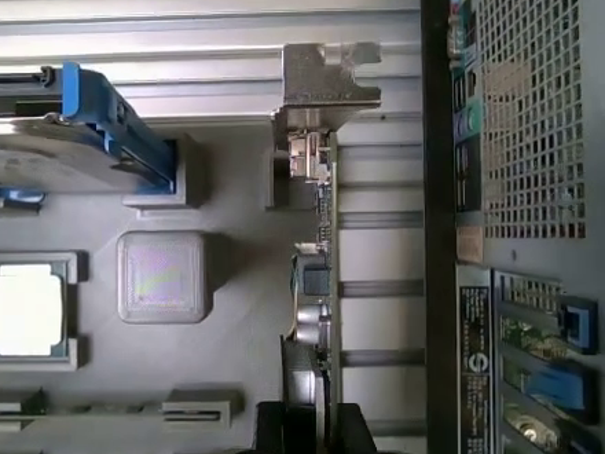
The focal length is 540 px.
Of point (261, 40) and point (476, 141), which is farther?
point (261, 40)

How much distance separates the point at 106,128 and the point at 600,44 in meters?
0.150

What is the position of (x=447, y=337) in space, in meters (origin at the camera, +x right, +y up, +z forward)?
(0.077, -0.059, 0.296)

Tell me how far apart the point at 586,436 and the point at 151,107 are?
26.1cm

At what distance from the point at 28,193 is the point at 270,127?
14.2 centimetres

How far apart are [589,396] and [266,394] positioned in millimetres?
178

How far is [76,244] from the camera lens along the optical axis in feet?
0.992

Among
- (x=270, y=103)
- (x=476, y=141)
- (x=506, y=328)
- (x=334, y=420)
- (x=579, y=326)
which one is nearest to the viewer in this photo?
(x=334, y=420)

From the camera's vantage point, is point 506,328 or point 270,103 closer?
point 506,328

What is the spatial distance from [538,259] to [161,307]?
13.6 cm

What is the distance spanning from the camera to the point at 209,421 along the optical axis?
0.930ft

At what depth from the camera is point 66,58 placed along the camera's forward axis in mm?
310

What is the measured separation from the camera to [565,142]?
183 millimetres

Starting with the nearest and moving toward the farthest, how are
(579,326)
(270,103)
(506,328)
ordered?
(579,326)
(506,328)
(270,103)

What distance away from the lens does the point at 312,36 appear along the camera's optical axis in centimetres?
31.5

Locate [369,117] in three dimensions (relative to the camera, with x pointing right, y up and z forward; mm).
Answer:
(38, 64, 316)

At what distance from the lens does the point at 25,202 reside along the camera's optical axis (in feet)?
0.954

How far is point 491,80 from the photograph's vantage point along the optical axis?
247mm

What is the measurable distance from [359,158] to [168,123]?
11.3 cm

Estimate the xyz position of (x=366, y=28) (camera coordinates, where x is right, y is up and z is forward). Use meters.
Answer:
(0.037, 0.116, 0.316)

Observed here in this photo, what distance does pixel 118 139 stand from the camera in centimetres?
17.9

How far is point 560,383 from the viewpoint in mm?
177

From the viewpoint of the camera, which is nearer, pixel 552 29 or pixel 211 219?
pixel 552 29
